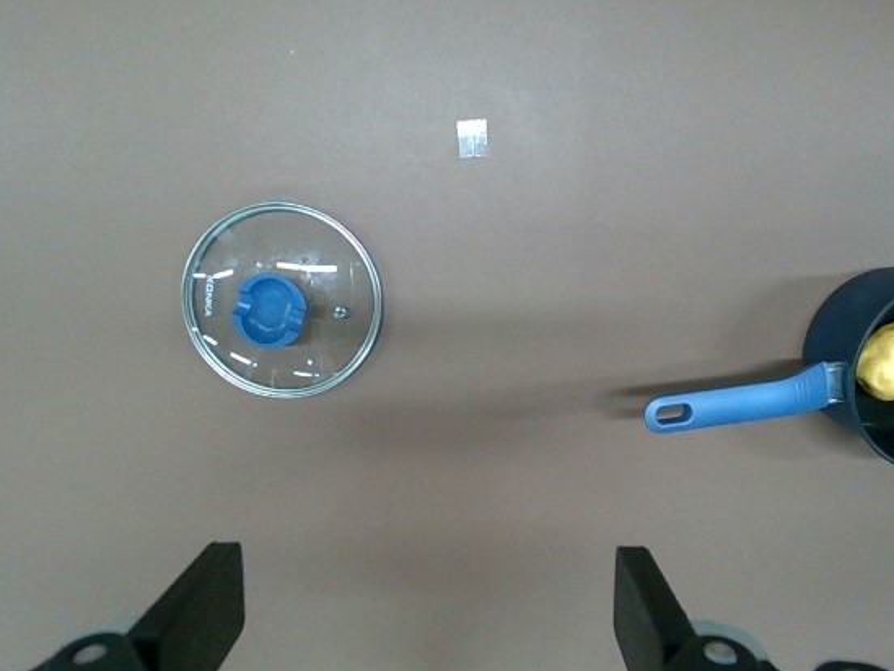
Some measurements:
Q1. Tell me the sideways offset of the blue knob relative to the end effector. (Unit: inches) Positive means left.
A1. +6.2

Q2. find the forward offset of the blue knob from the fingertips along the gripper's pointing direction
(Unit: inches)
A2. 14.0

